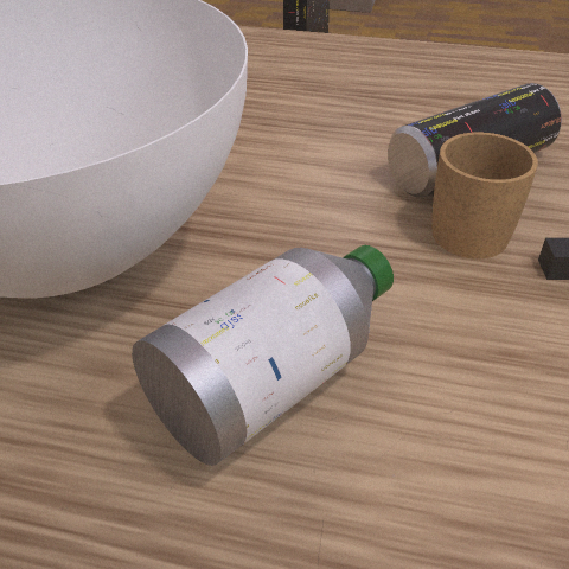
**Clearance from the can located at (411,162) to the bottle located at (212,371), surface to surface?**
about 11.2 cm

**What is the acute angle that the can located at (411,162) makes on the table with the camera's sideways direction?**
about 32 deg

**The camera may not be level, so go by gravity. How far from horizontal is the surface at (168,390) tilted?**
about 90 deg

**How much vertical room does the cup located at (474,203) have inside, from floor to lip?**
about 6.0 cm

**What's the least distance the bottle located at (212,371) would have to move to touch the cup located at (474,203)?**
about 7.8 cm

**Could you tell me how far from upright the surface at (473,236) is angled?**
about 6 deg

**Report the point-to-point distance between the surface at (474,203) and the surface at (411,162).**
about 7.9 cm

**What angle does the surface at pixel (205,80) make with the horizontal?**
about 68 deg

